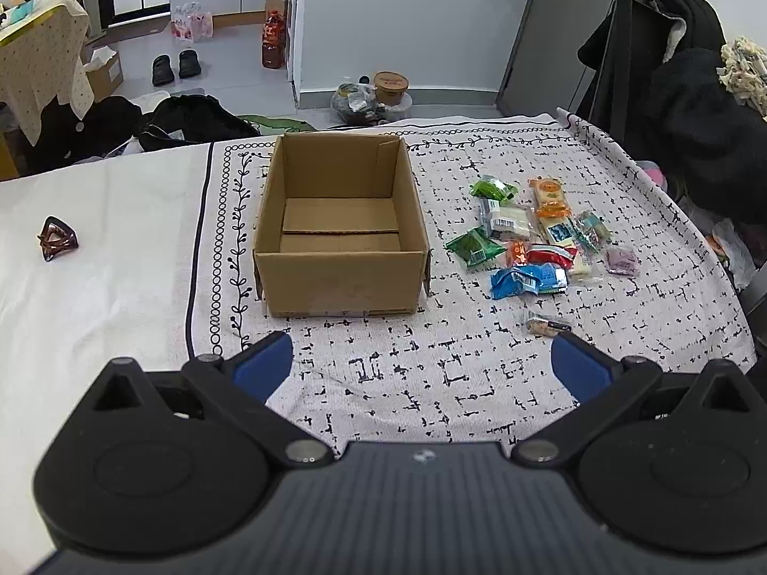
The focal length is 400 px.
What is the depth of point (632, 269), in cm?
49.2
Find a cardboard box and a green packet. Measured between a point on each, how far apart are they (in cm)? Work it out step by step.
Cardboard box: pixel (312, 229), depth ≈ 47.4 cm
Green packet: pixel (475, 248), depth ≈ 47.0 cm
Offset in the image plane ≈ 19.9 cm
Depth offset = 47.4 - 47.0 = 0.4 cm
Distance = √(offset in the image plane² + depth offset²) = √(19.9² + 0.4²) = 19.9 cm
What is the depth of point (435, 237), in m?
0.506
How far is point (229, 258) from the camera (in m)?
0.423
